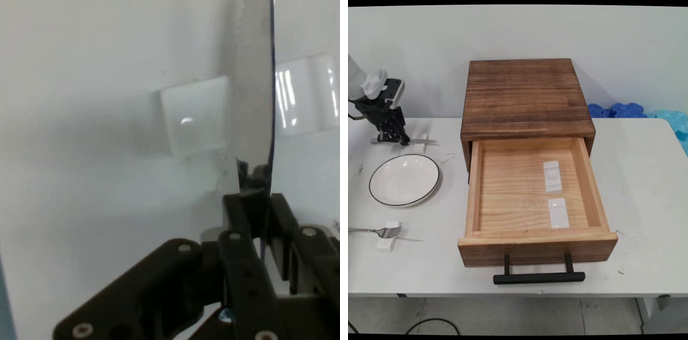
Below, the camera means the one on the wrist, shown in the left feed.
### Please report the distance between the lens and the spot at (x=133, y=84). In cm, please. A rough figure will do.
22 centimeters

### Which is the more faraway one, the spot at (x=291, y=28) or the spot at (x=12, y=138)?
the spot at (x=12, y=138)

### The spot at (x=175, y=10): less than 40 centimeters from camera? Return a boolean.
true

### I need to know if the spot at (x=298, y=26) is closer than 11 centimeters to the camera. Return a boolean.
false

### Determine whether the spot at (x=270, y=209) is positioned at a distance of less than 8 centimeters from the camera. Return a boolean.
false

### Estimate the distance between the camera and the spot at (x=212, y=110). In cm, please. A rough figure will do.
20 centimeters

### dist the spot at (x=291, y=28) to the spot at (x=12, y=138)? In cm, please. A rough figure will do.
15 centimeters

